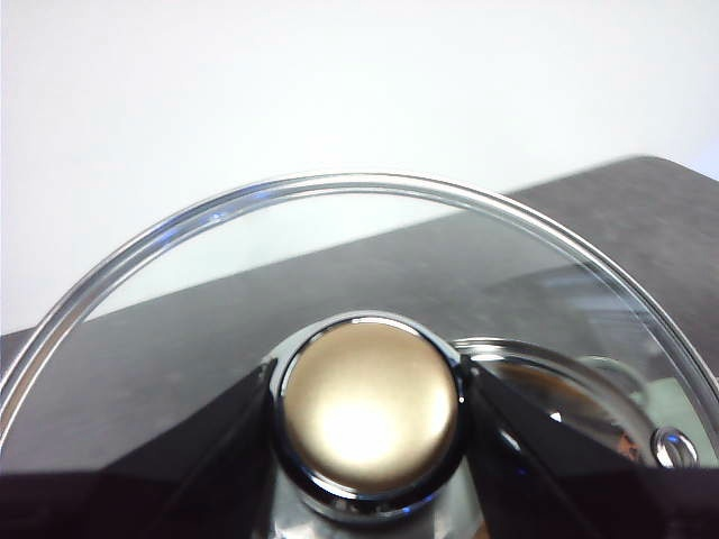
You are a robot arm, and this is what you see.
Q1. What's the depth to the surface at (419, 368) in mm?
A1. 105

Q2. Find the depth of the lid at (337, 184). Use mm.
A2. 188

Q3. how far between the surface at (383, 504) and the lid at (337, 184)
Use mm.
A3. 122

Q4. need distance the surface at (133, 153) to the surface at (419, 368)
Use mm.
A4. 679

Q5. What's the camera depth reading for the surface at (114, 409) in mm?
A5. 630

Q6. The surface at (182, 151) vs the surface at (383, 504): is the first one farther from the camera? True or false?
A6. True

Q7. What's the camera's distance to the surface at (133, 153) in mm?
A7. 677

